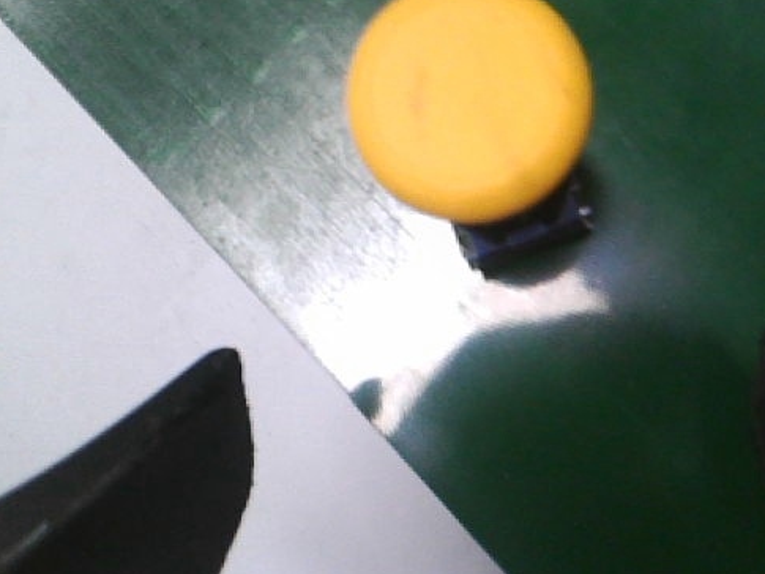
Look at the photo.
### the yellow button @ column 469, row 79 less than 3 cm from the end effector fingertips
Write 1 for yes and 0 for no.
0

